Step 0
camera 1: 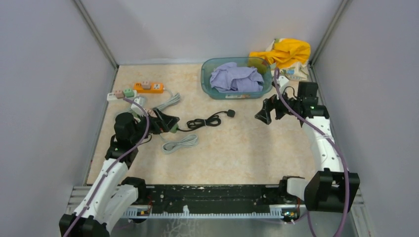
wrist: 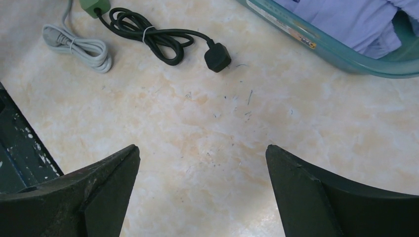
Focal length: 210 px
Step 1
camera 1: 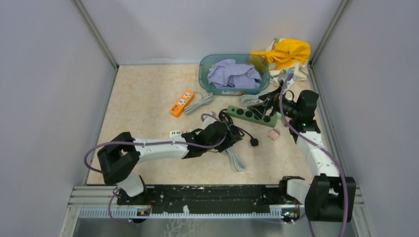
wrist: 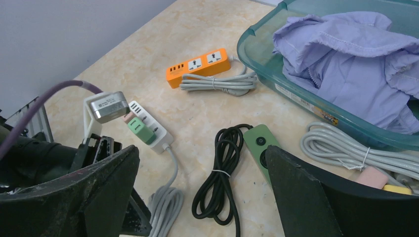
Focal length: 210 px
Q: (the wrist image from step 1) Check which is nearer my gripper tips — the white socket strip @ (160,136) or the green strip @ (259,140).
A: the green strip
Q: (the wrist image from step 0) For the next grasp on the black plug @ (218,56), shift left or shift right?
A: right
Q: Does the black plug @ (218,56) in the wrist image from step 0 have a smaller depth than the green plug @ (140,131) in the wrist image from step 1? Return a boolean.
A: true
